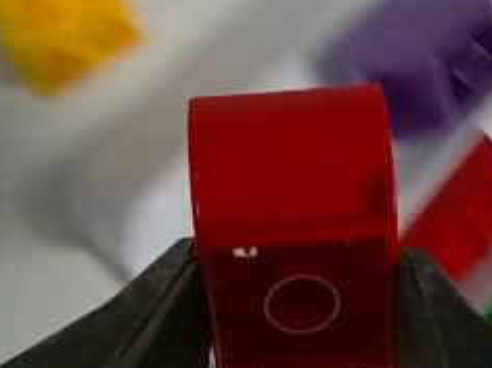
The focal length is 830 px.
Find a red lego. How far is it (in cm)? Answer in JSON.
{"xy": [292, 168], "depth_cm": 13.2}
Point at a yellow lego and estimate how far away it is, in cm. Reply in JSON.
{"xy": [59, 17], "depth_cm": 20.0}
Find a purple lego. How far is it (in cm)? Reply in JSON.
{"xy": [430, 47], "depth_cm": 25.5}
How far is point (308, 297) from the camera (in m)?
0.137
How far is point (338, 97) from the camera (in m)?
0.136
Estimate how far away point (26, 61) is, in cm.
19.9
